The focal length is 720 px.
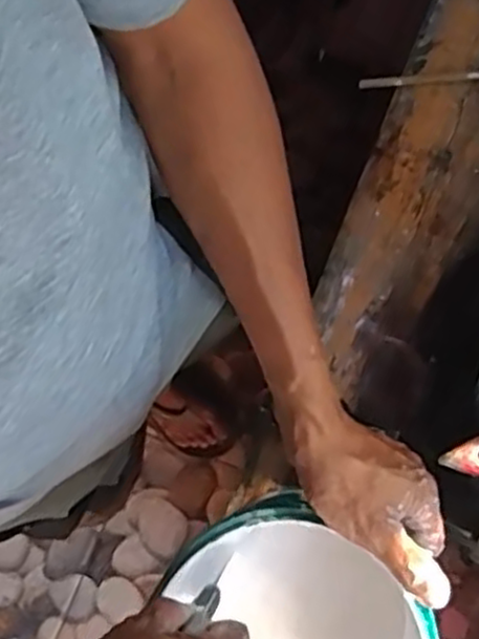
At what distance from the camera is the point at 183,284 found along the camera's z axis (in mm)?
487

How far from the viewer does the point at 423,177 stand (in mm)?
587

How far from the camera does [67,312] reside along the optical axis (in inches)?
12.90

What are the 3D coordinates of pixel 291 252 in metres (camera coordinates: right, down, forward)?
(0.029, -0.037, 0.376)

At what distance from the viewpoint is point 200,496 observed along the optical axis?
1359 millimetres

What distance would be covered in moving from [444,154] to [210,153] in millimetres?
304

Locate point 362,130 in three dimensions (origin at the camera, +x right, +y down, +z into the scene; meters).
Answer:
(0.252, -0.388, 1.409)

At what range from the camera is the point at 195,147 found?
1.151ft

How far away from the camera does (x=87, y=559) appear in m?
1.37

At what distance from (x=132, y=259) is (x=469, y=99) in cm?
37.3

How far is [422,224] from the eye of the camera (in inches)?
23.24

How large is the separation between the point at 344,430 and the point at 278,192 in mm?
143

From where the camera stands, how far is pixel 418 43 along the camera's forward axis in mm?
590

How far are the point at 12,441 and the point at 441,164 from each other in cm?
40.2

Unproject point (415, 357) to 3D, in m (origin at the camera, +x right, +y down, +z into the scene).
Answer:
(0.145, 0.029, 0.578)

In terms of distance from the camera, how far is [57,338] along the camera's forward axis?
33.0cm

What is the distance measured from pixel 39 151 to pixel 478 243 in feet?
1.37

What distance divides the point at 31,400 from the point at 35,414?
0.01m
